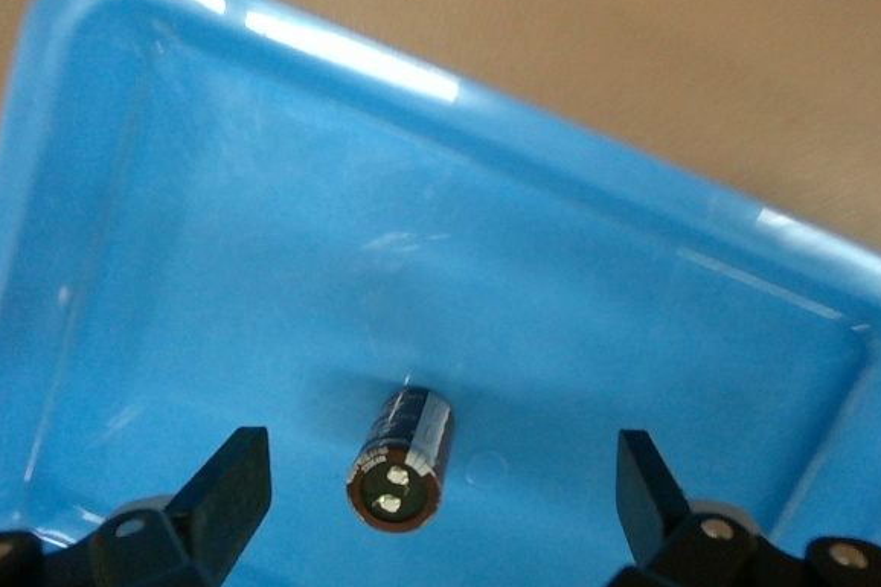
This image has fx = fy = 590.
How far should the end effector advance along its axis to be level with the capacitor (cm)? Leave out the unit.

2.0

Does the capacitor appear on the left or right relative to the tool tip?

left

